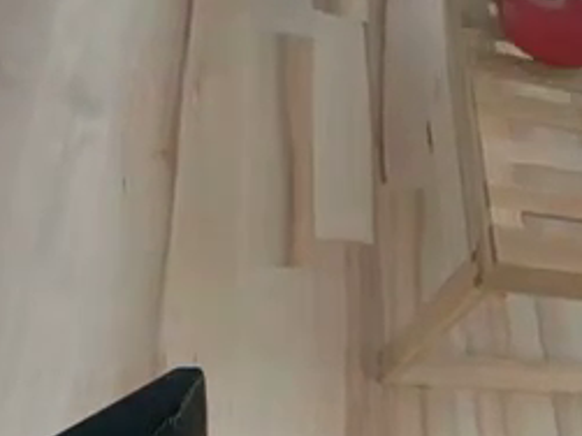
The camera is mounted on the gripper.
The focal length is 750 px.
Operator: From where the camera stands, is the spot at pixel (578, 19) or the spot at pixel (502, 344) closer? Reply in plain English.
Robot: The spot at pixel (578, 19) is nearer.
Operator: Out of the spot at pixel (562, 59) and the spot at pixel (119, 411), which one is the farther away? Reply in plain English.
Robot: The spot at pixel (562, 59) is the more distant one.
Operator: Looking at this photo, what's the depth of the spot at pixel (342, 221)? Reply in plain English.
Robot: Roughly 519 mm.
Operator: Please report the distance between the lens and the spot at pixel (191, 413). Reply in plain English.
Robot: 98 mm.
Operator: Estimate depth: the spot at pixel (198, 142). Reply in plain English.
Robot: The camera is 524 mm from the spot at pixel (198, 142).
